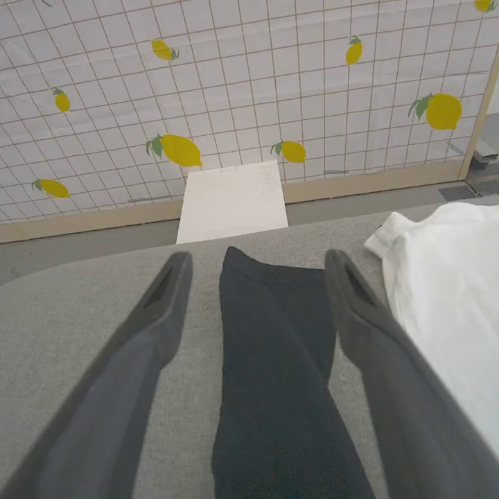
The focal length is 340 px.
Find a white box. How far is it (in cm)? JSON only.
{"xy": [233, 200], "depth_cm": 74.3}
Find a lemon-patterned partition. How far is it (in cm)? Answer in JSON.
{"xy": [220, 89], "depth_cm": 70.1}
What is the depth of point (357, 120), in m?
0.76
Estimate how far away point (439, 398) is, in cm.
6.1
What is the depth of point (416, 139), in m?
0.80
